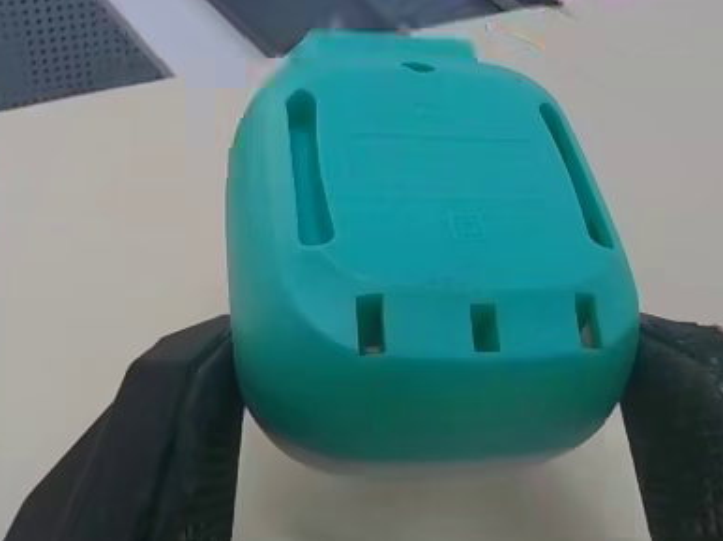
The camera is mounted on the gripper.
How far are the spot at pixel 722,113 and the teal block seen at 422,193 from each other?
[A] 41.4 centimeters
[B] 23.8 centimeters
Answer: B
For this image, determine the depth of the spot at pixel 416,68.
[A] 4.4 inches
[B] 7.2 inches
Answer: A
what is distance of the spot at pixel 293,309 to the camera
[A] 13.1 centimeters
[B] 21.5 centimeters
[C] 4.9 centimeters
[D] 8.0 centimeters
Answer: D
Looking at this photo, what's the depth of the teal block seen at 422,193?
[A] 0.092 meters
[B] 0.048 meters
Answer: A
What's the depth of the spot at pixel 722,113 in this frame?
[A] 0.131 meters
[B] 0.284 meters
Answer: B
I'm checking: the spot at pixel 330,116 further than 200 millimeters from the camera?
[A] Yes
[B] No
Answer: B
